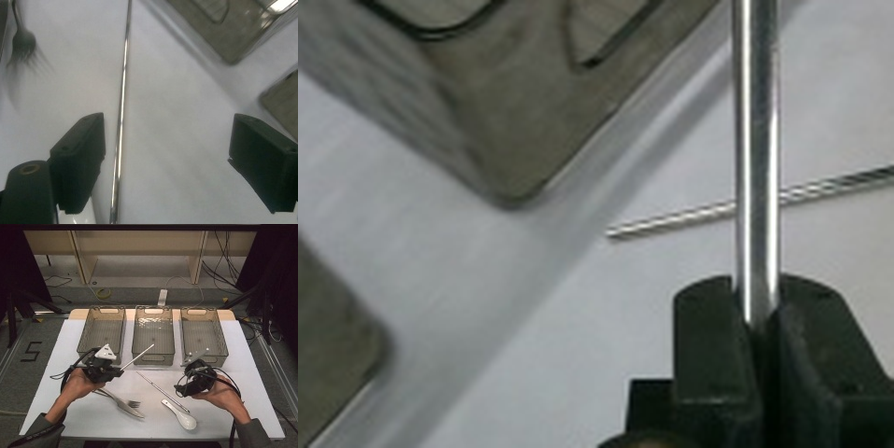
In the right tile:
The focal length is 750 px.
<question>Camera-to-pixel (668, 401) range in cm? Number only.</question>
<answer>8.6</answer>
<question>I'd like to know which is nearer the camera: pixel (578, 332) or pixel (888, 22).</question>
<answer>pixel (578, 332)</answer>
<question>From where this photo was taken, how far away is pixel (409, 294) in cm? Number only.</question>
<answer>22.3</answer>
